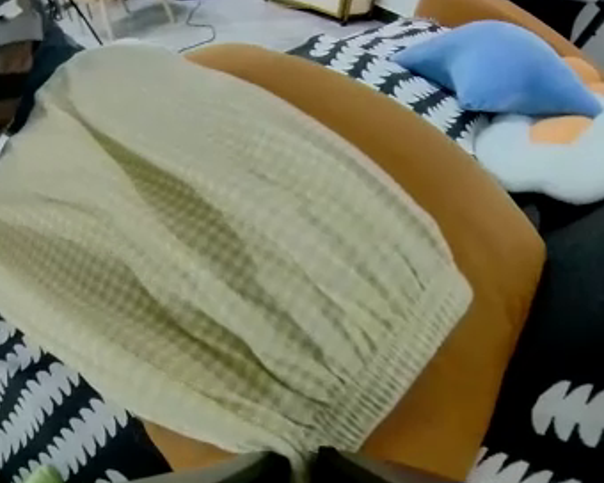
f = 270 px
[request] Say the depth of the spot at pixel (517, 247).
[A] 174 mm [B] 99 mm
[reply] A
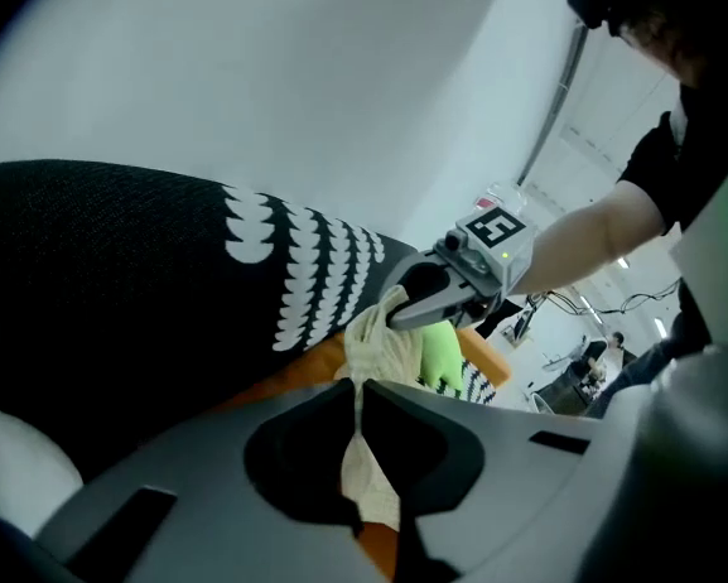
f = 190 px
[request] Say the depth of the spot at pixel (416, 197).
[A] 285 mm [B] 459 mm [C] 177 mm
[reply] B
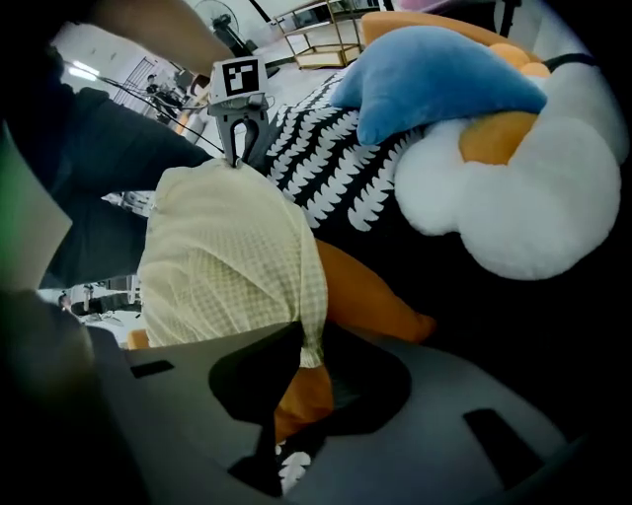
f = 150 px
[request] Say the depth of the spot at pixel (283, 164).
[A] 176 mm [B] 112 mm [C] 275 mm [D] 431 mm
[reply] C
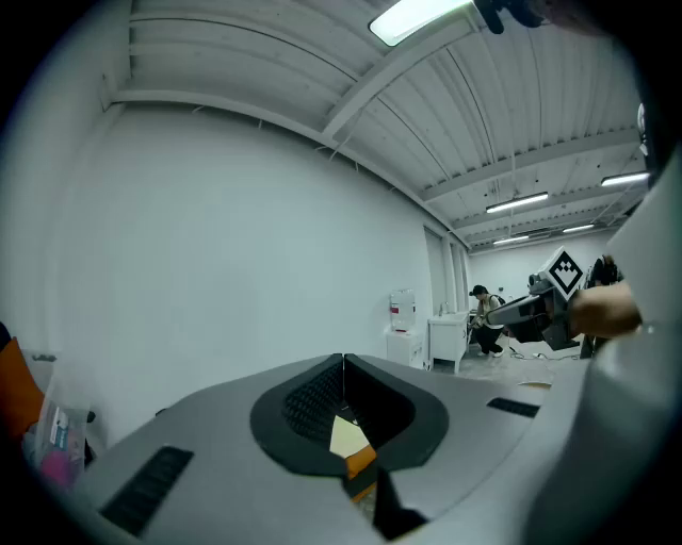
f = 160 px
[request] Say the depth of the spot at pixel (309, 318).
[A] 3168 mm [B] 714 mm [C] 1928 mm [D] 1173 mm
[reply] D
